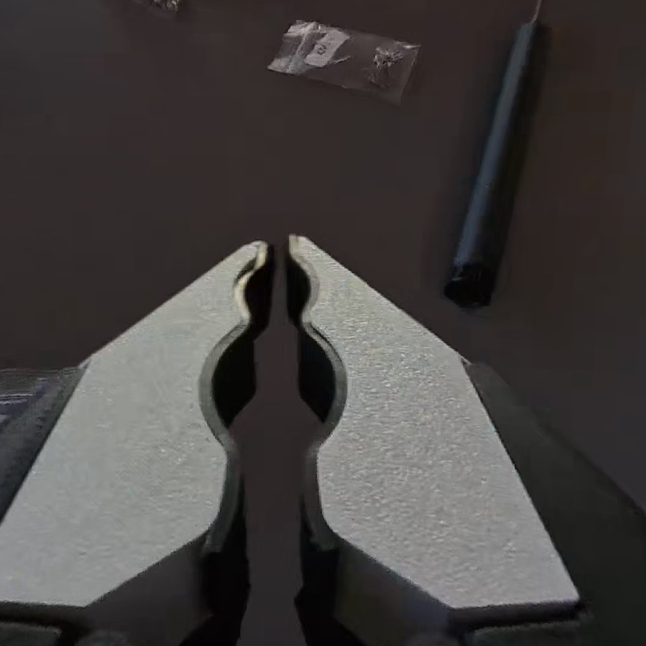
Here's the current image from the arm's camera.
How far away does the spot at <438, 64> sit from the point where this was shot?
Approximately 301 millimetres

How far away from the viewer does the spot at <84, 37> sit?
Approximately 290 millimetres

What's the 3D distance the spot at <64, 571> to the spot at <68, 93>?
Approximately 255 millimetres

Please report the distance between the lens and the spot at <537, 524>.
Approximately 75 millimetres

